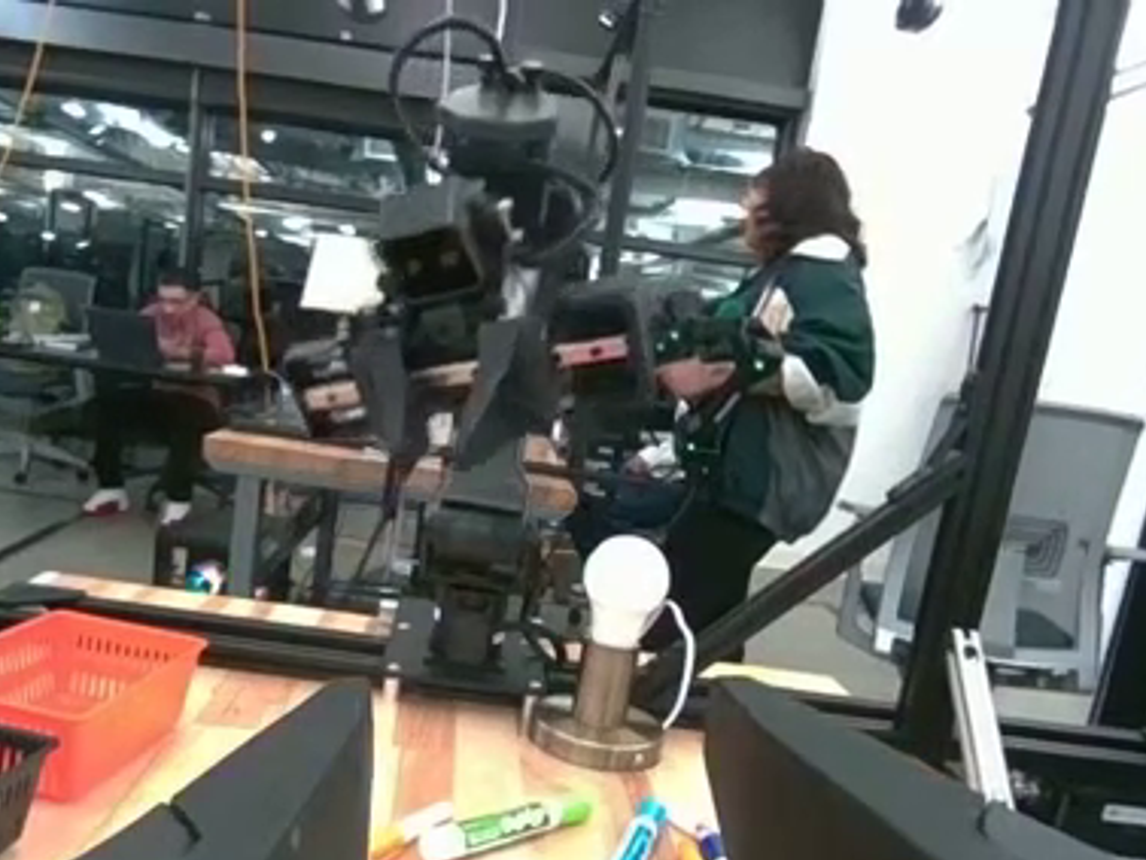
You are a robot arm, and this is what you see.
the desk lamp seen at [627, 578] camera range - 27 in.
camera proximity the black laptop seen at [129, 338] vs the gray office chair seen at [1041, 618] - The gray office chair.
